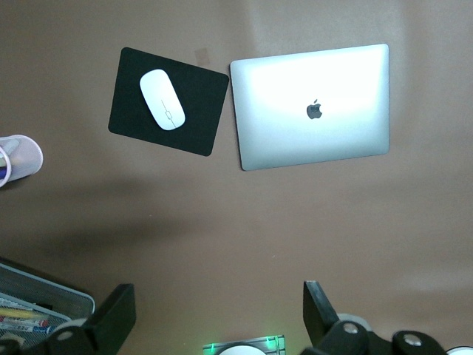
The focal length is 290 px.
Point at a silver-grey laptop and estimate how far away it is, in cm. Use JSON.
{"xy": [315, 106], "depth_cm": 55.7}
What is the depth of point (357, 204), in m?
0.612
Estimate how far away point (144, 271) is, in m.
0.628
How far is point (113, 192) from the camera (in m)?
0.587
